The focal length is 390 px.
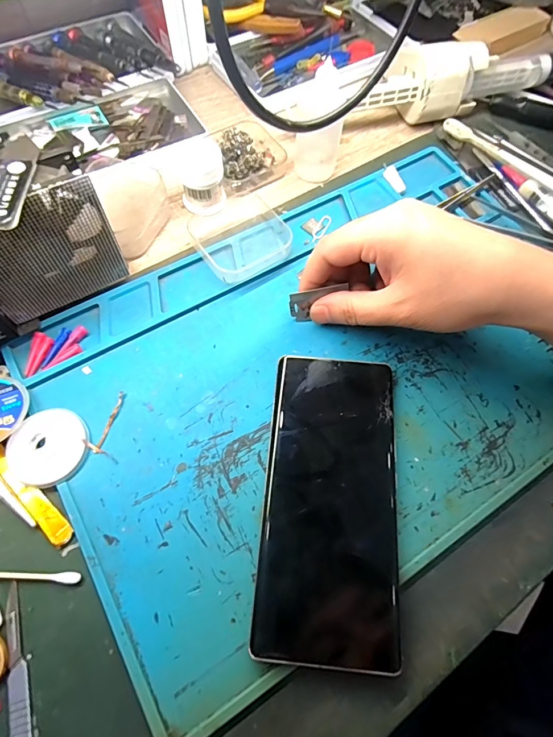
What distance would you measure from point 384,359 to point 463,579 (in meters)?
0.134

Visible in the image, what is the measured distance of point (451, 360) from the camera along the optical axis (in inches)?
10.36

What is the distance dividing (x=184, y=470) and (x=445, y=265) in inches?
7.19

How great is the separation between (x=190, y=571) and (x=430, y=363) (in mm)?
194

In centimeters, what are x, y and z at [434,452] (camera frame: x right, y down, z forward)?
(9.6, 5.1, 23.7)

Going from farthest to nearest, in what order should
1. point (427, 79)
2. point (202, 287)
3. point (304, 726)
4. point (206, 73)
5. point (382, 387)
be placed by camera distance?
point (206, 73), point (427, 79), point (202, 287), point (382, 387), point (304, 726)

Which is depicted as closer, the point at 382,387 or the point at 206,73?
the point at 382,387

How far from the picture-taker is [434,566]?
0.212 meters

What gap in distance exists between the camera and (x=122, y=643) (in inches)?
7.50

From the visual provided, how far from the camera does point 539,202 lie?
1.034 ft

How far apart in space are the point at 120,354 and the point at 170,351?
0.033 m

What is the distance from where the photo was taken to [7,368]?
0.245 meters

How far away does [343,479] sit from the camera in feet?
0.715

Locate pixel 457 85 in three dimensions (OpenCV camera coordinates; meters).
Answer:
(0.157, -0.245, 0.338)

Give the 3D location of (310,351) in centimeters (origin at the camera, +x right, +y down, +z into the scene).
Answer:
(2.3, -1.2, 26.2)

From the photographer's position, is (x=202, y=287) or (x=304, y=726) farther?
(x=202, y=287)

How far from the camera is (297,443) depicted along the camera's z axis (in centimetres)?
22.6

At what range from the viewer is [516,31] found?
0.414m

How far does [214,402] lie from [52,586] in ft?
0.417

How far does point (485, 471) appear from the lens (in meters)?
0.233

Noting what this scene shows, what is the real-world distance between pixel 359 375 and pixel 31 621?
21.9cm

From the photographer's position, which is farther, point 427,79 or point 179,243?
point 427,79

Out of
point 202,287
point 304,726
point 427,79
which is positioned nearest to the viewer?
point 304,726
